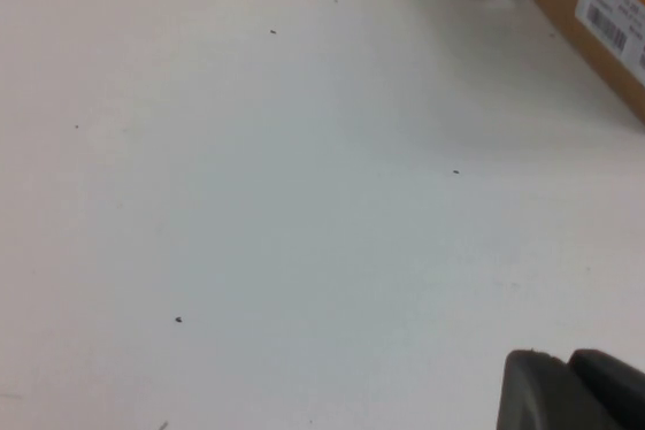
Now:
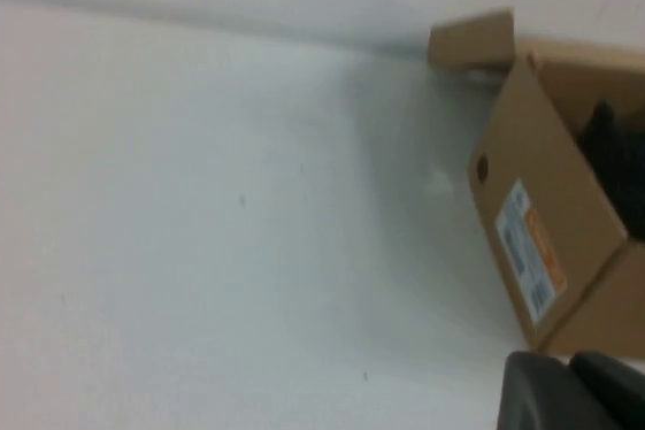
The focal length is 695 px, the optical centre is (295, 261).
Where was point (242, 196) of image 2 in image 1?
[271, 28]
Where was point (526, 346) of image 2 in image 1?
[640, 125]
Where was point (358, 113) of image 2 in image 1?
out of view
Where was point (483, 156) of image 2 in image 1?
out of view
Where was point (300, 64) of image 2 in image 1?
out of view
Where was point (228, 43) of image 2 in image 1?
out of view
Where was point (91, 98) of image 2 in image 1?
out of view
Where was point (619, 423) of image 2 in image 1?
on the gripper
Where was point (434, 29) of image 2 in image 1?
out of view
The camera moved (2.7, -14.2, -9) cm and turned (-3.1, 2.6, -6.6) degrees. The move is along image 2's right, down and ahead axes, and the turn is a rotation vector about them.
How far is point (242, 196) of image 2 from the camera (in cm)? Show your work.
Same point in image 1: (271, 28)
Lens distortion: small
Corrected for the turn = (271, 28) rotated by (3.1, -2.6, 6.6) degrees = (268, -18)
Shift in y = -18 - 196 = -214 px
Pixels from centre = -18 - 261 = -279 px
Depth = (focal length × move down - pixels from centre × move ahead) / shift = (695 × (-14.2) - (-279) × (-9)) / (-214) = (-9869 - 2511) / (-214) = -12380 / (-214) = 57.9 cm
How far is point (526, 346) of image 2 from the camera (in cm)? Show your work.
Same point in image 1: (640, 125)
Lens distortion: small
Corrected for the turn = (640, 125) rotated by (3.1, -2.6, 6.6) degrees = (620, 128)
Shift in y = 128 - 346 = -218 px
Pixels from centre = 128 - 261 = -133 px
Depth = (focal length × move down - pixels from centre × move ahead) / shift = (695 × (-14.2) - (-133) × (-9)) / (-218) = (-9869 - 1197) / (-218) = -11066 / (-218) = 50.8 cm
